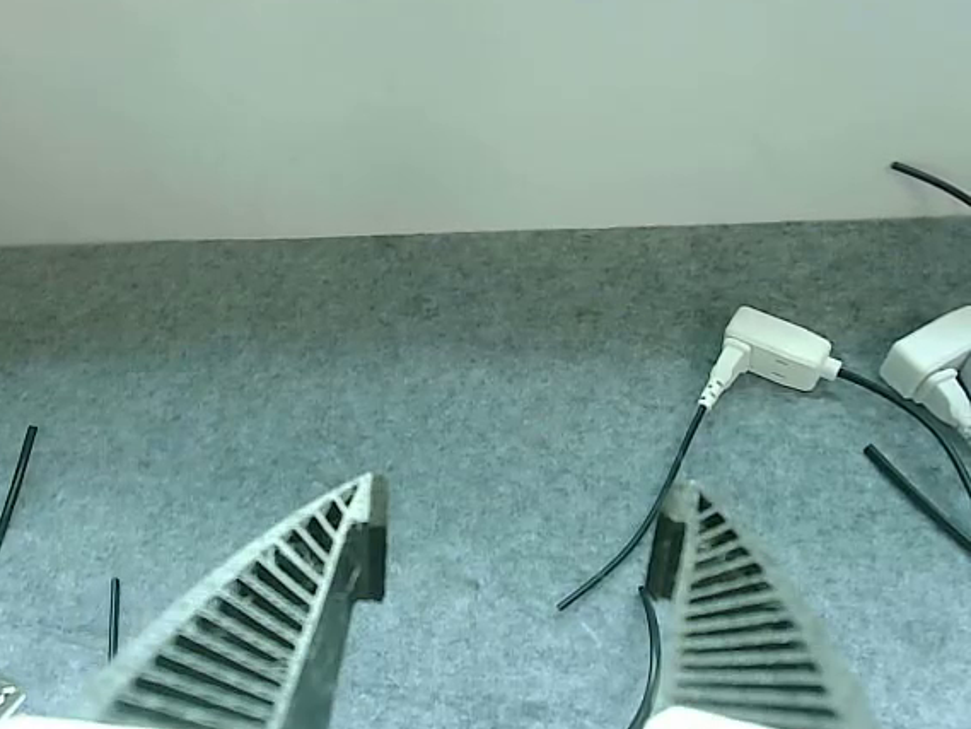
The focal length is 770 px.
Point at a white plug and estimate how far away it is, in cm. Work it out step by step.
Location: (768, 345)
Endpoints: (720, 354), (813, 388)
Span in the image = sqrt((813 - 720)**2 + (388 - 354)**2) = 99 px
Physical span ~ 4.9 cm
Depth = focal length * physical span / span in the image = 770 * 4.9 / 99 = 38.1 cm
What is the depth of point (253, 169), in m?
0.514
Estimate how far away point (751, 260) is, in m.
0.454
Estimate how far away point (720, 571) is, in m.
0.104
